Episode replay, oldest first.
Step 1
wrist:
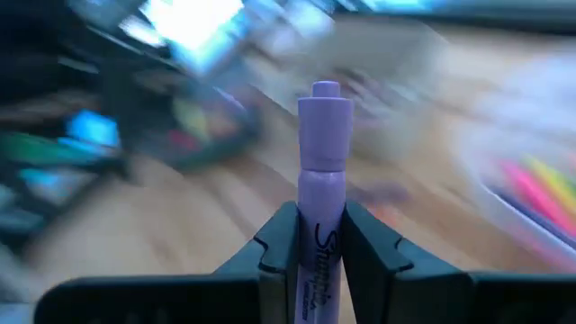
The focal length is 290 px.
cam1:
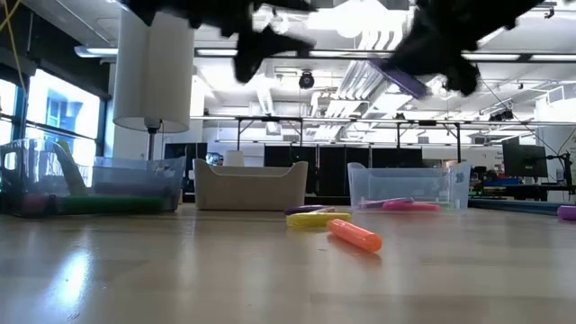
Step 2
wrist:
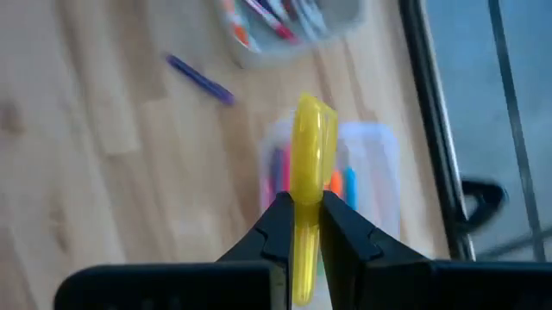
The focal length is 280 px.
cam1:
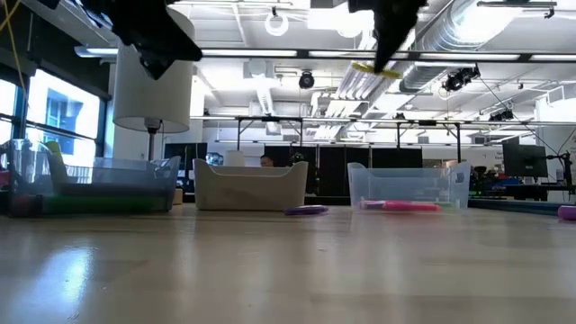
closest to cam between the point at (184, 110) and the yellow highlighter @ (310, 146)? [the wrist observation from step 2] the yellow highlighter @ (310, 146)
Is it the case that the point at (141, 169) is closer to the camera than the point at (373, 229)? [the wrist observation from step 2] no
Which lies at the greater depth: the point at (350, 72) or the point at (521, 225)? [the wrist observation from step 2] the point at (521, 225)
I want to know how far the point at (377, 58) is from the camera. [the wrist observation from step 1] 387 millimeters
